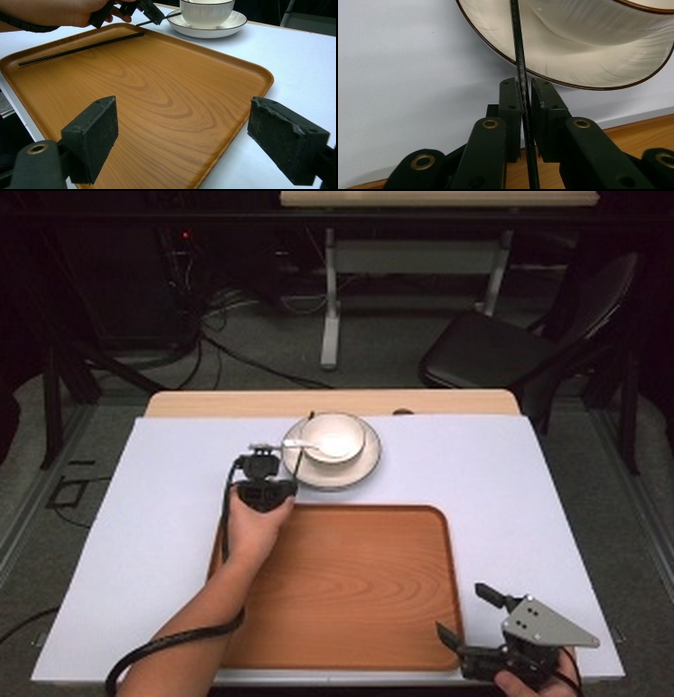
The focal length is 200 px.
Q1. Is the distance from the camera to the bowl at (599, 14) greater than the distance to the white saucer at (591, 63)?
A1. no

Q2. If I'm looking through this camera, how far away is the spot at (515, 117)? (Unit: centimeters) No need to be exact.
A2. 8 centimeters

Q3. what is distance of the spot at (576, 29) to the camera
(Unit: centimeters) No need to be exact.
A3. 11 centimeters

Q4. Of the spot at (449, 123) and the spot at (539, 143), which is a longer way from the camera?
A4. the spot at (449, 123)

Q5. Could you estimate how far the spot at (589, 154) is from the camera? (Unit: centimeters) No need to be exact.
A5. 6 centimeters

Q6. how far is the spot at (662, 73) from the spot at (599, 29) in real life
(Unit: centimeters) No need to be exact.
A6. 12 centimeters

